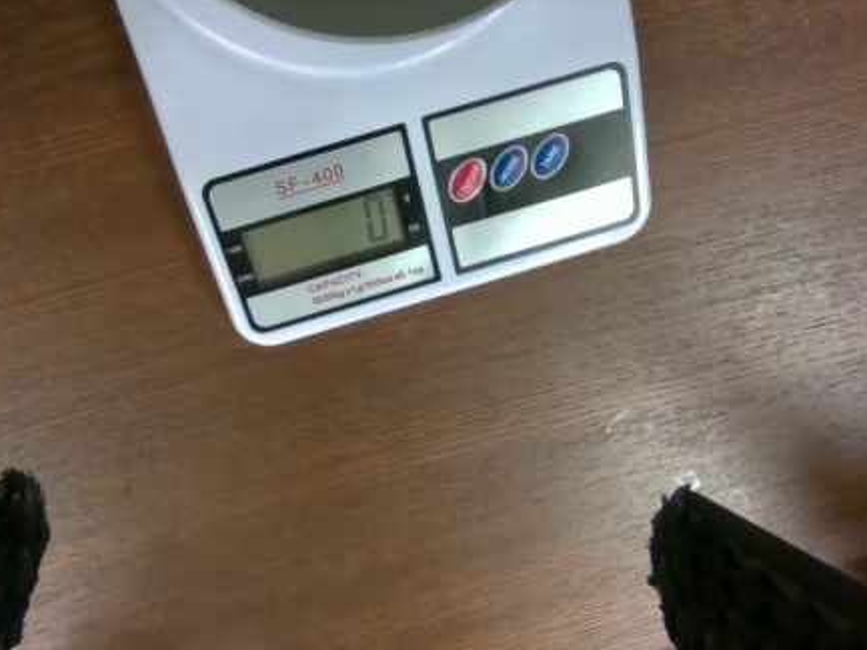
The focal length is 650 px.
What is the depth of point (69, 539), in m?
0.257
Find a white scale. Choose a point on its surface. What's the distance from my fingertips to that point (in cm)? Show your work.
Where the fingertips would meet: at (355, 521), depth ≈ 9.5 cm
White scale: at (407, 167), depth ≈ 21.3 cm
Ahead = object depth - fingertip depth = 21.3 - 9.5 = 11.8 cm
Right of the fingertips ≈ 1.6 cm
Down from the fingertips ≈ -7.4 cm
Distance = sqrt(ahead^2 + right^2 + down^2) = sqrt(11.8^2 + 1.6^2 + (-7.4)^2) = 14.0 cm
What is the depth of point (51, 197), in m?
0.225
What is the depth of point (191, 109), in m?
0.201
